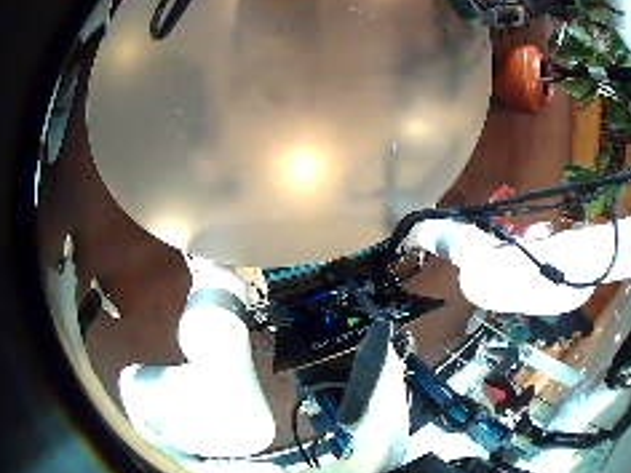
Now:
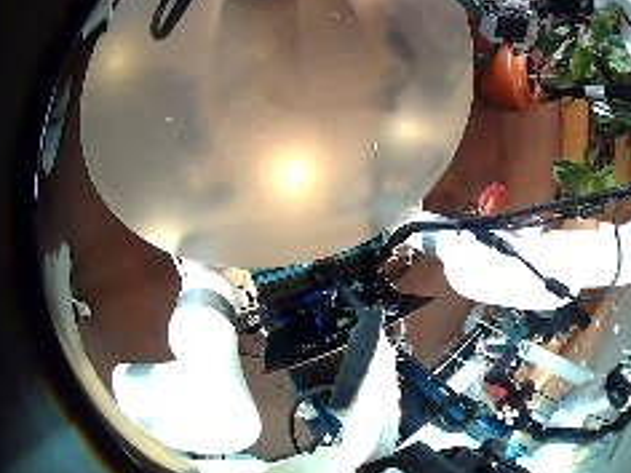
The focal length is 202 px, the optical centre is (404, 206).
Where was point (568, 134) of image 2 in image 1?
[579, 138]
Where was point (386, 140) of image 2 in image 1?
[403, 135]
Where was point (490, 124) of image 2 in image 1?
[503, 125]
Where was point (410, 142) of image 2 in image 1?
[427, 139]
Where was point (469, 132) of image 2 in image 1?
[484, 133]
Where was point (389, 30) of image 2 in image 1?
[407, 25]
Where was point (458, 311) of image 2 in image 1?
[461, 310]
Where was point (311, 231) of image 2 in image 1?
[324, 229]
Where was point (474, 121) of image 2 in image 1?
[489, 121]
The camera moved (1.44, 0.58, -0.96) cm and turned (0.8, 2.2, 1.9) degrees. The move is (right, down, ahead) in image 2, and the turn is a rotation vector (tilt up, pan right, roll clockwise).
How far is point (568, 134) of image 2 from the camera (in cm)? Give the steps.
In image 1: (579, 138)
Lens distortion: too large to triangulate
Estimated depth: about 417.0 cm
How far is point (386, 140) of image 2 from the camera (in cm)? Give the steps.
In image 1: (403, 135)
Lens distortion: small
Corrected for the turn = (403, 135) rotated by (-0.8, -2.2, -1.9) degrees = (393, 138)
Disparity in x = 393 - 386 = 7 px, too small to triangulate
Estimated depth: about 38.0 cm
